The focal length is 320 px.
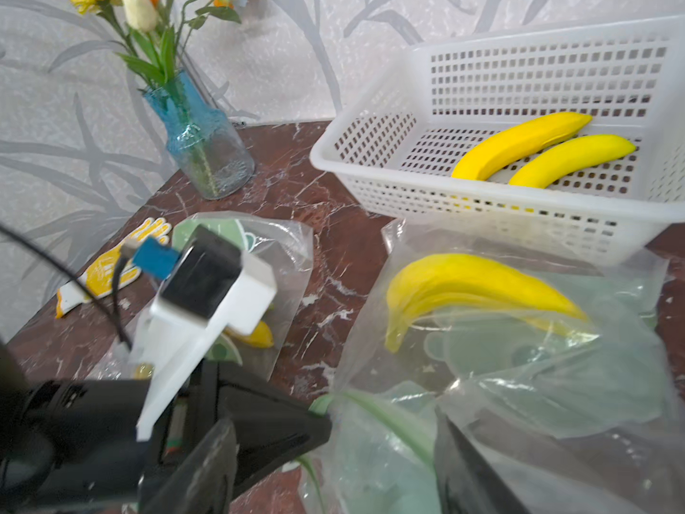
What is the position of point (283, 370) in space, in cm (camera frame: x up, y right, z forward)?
(-11.2, -6.4, 34.4)

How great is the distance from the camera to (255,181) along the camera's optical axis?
607 millimetres

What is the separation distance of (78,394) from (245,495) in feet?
0.60

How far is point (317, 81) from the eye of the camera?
2.133ft

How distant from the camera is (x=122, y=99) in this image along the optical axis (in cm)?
68.9

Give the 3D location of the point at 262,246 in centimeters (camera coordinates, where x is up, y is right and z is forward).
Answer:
(1.3, -10.0, 39.7)

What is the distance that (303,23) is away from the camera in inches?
22.67

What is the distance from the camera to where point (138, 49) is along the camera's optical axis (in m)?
0.47

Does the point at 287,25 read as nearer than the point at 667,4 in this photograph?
No

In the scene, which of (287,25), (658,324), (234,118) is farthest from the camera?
(234,118)

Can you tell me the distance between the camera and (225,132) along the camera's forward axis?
567 millimetres

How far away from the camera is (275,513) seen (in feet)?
0.88

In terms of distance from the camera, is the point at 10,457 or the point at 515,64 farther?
the point at 515,64

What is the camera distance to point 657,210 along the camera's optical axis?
20.3 cm

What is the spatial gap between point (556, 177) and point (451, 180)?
6.30 inches

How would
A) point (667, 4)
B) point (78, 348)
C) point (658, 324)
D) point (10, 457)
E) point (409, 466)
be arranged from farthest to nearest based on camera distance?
point (78, 348), point (667, 4), point (658, 324), point (409, 466), point (10, 457)

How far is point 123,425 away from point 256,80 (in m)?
0.72

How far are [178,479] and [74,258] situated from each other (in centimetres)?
80.2

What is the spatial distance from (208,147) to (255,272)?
1.572 feet

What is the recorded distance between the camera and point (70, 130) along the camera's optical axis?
2.054 ft

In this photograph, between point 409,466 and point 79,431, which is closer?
point 79,431

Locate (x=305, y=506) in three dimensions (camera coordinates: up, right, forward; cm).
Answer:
(-18.5, -3.0, 26.1)

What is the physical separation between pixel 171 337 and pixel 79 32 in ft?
2.56
